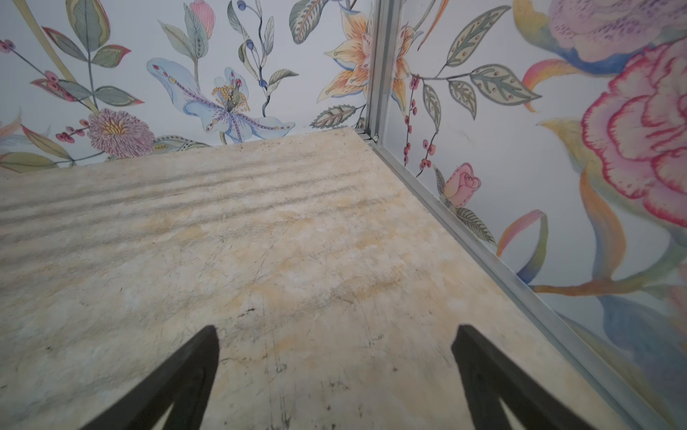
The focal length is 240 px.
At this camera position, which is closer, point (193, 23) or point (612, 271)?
point (612, 271)

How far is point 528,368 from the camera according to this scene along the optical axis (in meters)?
0.179

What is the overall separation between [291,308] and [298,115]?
380 millimetres

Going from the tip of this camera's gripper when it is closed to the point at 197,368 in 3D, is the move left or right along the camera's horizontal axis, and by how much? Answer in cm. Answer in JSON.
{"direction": "left", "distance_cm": 4.8}

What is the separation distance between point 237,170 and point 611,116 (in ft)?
1.393

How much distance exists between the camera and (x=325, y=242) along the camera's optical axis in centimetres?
27.2

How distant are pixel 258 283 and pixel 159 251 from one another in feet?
0.399

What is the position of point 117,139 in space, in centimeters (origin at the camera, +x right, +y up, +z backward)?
(-36.9, 10.5, -40.6)

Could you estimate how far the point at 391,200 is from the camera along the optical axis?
0.330m

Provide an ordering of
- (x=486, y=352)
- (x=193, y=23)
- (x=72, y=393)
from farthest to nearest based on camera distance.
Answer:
(x=193, y=23)
(x=72, y=393)
(x=486, y=352)

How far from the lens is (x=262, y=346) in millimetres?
189

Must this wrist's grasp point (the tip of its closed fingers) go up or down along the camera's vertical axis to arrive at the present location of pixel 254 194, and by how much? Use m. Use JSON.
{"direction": "up", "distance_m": 0.066}

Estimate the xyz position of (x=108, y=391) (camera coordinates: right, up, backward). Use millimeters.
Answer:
(-157, -120, -166)

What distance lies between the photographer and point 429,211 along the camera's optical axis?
314 millimetres

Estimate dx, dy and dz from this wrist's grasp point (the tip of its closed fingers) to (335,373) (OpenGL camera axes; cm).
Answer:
(-0.1, -6.4, -8.1)

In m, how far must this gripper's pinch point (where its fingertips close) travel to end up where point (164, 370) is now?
0.057

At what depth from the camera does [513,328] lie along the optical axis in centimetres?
20.1

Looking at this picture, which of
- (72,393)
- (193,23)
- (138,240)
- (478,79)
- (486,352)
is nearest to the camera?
(486,352)

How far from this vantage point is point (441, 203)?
394mm

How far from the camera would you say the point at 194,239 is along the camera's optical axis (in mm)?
271

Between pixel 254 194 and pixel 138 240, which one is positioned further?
pixel 254 194

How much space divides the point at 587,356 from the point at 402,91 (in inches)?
16.46

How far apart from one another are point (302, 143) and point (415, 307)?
334 mm

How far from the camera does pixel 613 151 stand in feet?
0.655

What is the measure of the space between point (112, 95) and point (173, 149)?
107 millimetres

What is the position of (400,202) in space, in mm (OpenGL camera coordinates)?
(88, 4, -326)

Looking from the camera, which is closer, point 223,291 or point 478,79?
point 223,291
